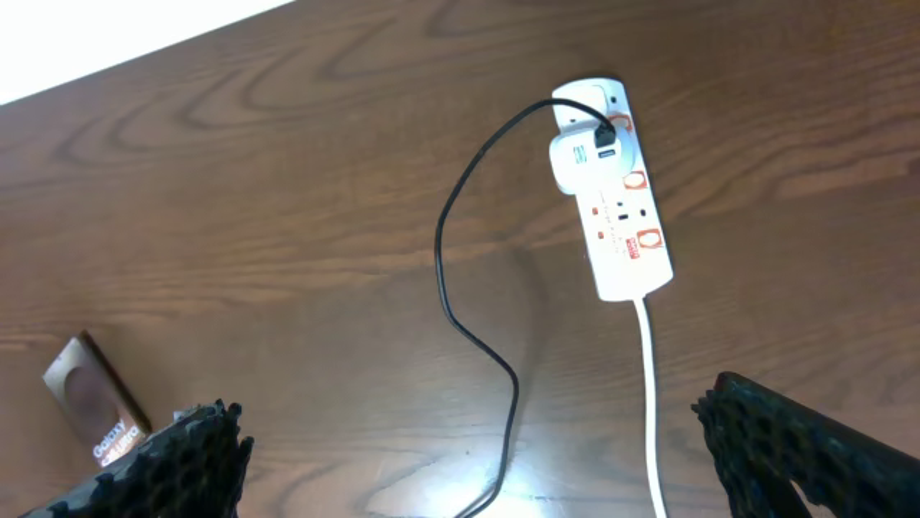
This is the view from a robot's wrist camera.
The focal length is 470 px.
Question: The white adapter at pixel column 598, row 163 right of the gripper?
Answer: yes

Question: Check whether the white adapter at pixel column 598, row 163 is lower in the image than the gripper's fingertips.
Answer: no

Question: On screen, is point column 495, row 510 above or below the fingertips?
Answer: below

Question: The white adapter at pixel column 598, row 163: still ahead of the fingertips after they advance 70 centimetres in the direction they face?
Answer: no

